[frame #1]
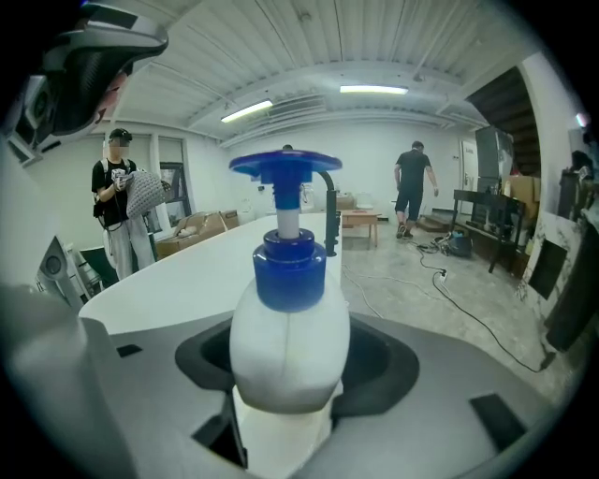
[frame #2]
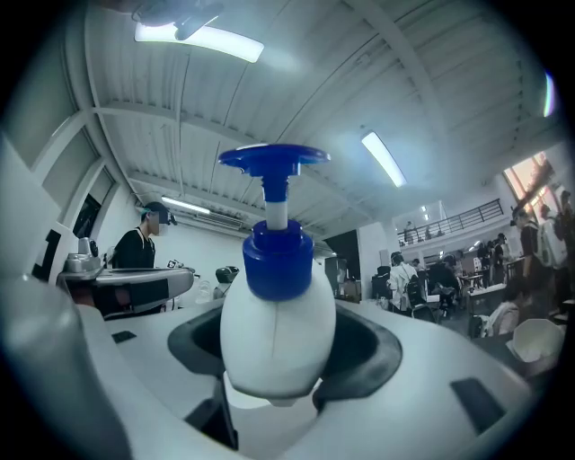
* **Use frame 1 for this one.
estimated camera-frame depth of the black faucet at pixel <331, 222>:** 0.41 m.
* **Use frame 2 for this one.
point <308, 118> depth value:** 1.27 m.
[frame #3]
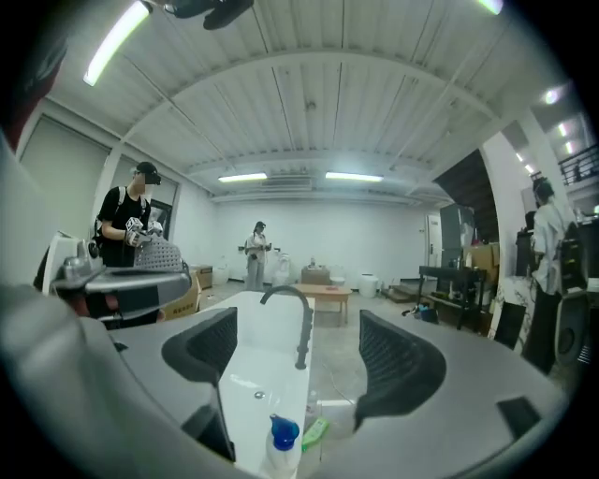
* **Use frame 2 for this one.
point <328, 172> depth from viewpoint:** 2.09 m.
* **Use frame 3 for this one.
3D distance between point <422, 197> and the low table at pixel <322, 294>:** 3.66 m.
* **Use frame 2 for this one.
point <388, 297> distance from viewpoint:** 2.35 m.
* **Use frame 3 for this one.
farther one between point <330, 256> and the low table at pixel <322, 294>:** Point <330, 256>.
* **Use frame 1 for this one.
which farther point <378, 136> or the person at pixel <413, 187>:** Point <378, 136>.
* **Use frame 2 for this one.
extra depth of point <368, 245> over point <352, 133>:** 2.20 m.
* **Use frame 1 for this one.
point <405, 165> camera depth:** 1.66 m.
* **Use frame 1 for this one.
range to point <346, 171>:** 3.09 m.
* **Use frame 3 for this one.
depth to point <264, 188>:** 3.45 m.
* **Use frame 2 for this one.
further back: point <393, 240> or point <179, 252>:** Point <179, 252>.
